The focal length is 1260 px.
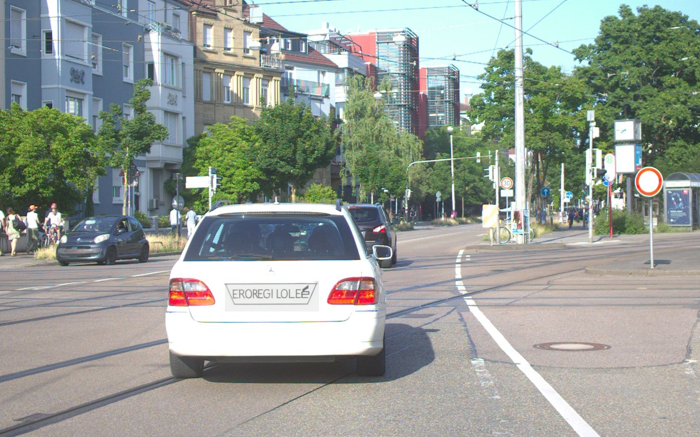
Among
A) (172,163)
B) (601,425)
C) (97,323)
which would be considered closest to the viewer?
(601,425)

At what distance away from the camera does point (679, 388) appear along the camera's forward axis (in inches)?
400

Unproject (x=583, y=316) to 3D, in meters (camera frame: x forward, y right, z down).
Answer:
(16.05, 2.97, 1.25)

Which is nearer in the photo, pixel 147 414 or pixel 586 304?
pixel 147 414

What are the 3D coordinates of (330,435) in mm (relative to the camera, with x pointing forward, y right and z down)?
(8173, -123, 1398)

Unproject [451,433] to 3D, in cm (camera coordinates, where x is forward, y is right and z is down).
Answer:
(821, 66, 140)

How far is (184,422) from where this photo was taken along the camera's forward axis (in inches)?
338

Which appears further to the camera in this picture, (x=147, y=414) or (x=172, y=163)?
(x=172, y=163)

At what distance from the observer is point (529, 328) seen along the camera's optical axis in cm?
1471

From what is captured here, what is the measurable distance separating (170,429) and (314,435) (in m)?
0.97

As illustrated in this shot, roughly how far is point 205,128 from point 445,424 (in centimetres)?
7155

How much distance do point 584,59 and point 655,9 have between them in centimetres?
515

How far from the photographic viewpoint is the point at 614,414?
898 centimetres

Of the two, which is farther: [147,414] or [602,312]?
[602,312]

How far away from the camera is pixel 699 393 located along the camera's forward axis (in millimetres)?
9937

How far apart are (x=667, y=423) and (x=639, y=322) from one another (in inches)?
277

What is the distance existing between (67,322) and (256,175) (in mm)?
54820

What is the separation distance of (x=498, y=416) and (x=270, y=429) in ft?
5.39

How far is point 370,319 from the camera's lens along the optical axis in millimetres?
9210

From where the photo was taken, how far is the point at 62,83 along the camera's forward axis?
58.5m

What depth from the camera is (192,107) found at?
7419cm

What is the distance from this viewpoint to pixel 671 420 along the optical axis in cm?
872

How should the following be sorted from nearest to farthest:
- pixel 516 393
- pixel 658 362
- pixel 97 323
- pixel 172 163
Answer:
pixel 516 393
pixel 658 362
pixel 97 323
pixel 172 163
